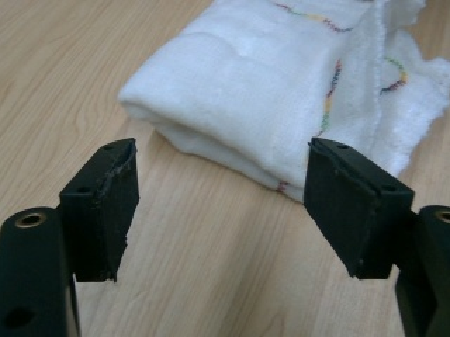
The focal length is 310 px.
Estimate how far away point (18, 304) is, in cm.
5.1
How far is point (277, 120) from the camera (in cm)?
15.3
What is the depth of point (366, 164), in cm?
8.6
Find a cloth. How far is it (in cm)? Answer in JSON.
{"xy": [281, 72], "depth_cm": 16.6}
